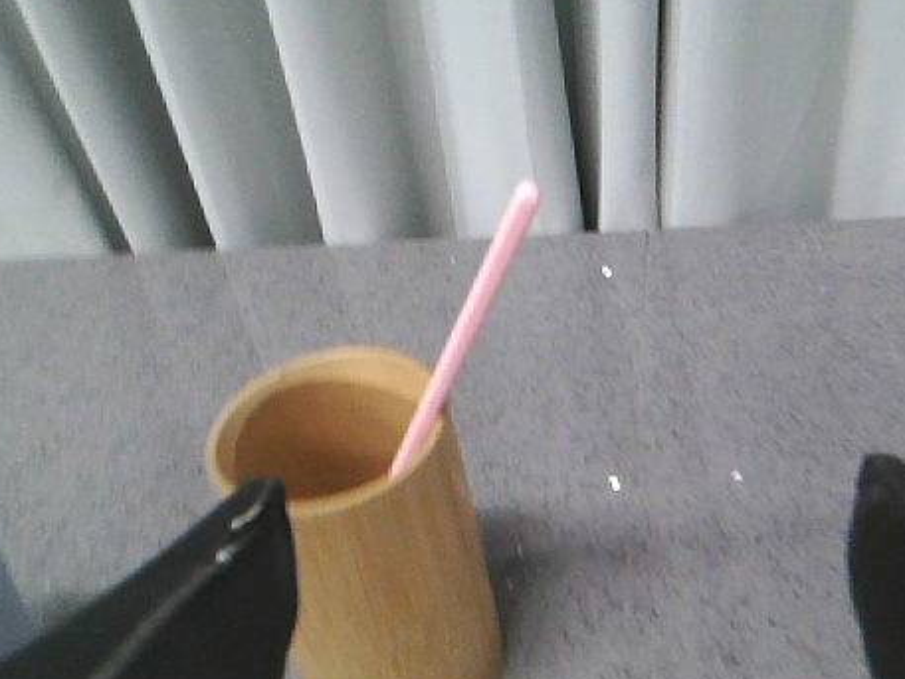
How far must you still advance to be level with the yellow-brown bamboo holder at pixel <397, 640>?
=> Around 16.8 centimetres forward.
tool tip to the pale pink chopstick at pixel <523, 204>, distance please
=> My estimate: 16.5 centimetres.
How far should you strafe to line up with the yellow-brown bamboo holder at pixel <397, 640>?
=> 6.1 centimetres to the left or so.
